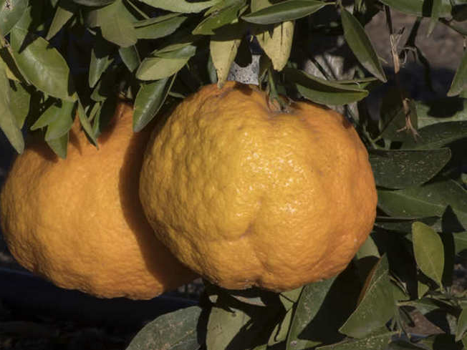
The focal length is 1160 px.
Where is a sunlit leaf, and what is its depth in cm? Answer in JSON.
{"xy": [41, 64], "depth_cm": 69.5}
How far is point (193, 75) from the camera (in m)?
0.747
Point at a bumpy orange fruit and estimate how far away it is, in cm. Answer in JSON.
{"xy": [258, 190], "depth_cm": 64.3}
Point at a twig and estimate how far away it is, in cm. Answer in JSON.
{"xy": [396, 76], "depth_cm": 70.1}
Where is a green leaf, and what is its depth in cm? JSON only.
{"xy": [1, 103], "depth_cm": 66.7}
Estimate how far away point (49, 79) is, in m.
0.697
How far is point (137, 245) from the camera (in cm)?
72.6
